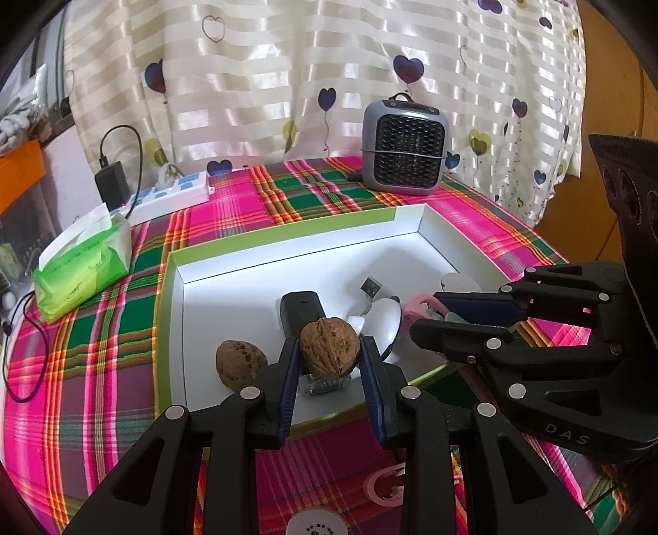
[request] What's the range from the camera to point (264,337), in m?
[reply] 0.162
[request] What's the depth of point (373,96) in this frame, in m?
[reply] 0.387
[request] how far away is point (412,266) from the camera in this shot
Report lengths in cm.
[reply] 21.8
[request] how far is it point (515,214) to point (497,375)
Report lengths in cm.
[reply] 90.7
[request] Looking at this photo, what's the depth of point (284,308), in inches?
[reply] 6.2
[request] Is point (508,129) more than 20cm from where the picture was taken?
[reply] yes
